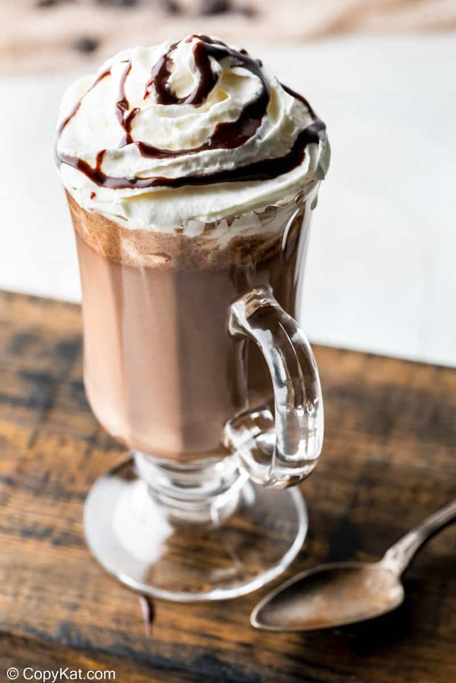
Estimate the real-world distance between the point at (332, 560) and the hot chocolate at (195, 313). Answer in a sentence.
The 3D distance between the point at (332, 560) and the hot chocolate at (195, 313) comes to 11.3 cm.

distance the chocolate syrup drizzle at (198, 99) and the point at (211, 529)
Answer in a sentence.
The point at (211, 529) lies at a distance from the chocolate syrup drizzle at (198, 99) of about 16.7 cm.

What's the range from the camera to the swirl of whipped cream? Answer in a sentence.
The swirl of whipped cream lies at roughly 38.8 cm from the camera.

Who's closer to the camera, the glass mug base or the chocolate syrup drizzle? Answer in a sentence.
Of the glass mug base and the chocolate syrup drizzle, the lower depth value goes to the chocolate syrup drizzle.

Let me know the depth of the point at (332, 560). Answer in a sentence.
The point at (332, 560) is at a depth of 47.4 cm.

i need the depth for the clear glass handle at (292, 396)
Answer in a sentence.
From the viewpoint of this photo, the clear glass handle at (292, 396) is 40.4 cm away.

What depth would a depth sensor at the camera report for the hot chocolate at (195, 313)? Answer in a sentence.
The hot chocolate at (195, 313) has a depth from the camera of 41.2 cm.

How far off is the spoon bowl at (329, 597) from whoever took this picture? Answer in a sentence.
The spoon bowl at (329, 597) is at a depth of 45.7 cm.

